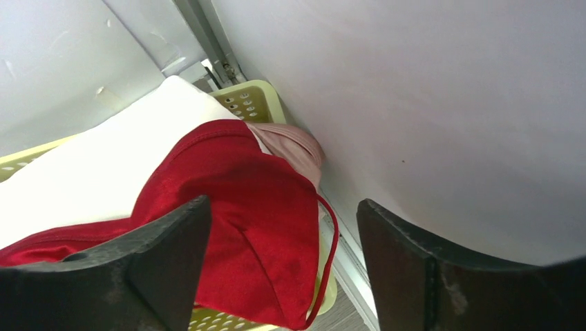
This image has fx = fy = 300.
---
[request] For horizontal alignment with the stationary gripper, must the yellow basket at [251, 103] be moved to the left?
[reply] no
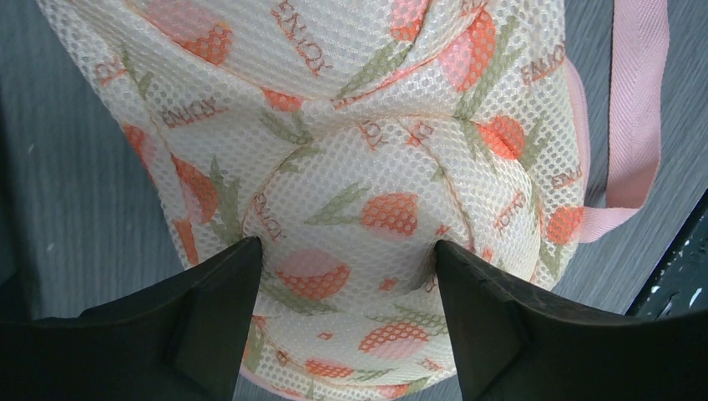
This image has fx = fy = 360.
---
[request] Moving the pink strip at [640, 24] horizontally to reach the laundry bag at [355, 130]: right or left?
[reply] left
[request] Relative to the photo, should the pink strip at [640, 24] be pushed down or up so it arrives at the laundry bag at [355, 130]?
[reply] down
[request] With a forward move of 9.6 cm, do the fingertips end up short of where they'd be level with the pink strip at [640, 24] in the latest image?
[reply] no
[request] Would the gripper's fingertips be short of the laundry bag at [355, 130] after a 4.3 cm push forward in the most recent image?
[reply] no
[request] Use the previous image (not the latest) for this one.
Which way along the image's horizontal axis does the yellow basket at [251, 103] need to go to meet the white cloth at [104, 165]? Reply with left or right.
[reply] left
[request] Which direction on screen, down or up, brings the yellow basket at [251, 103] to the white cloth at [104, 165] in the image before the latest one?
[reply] down
